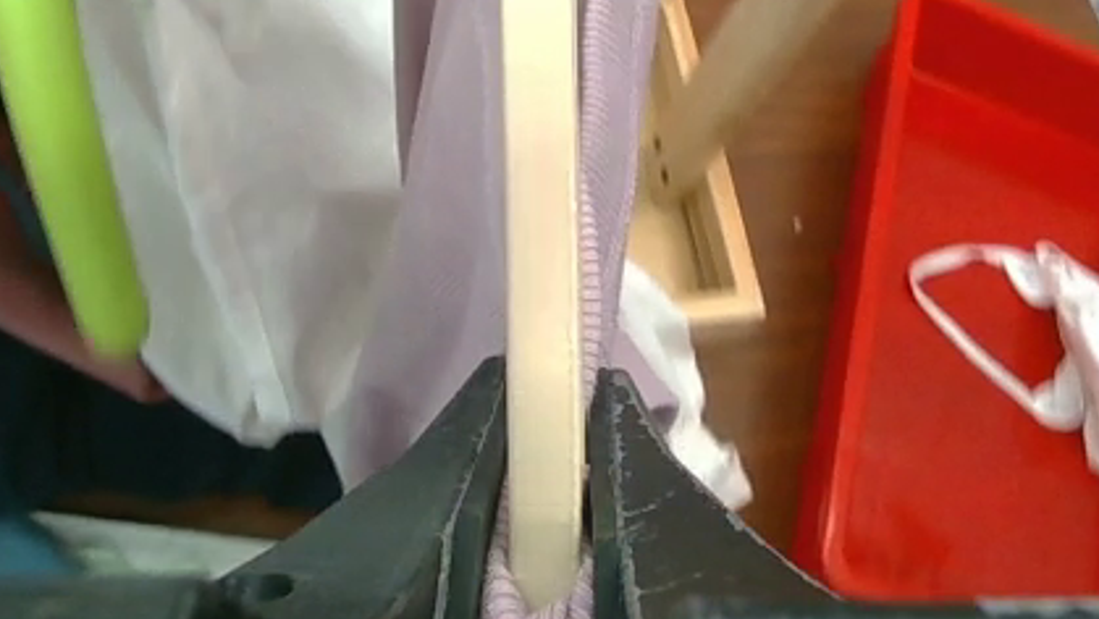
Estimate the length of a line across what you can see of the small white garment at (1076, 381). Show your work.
Actual size ≈ 14.9 cm
Edges: (1057, 249), (1089, 464)
Size in the image = √((1089 − 1057)² + (464 − 249)²) = 217 px
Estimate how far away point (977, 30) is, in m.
0.735
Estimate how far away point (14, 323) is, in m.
0.334
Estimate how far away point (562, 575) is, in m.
0.105
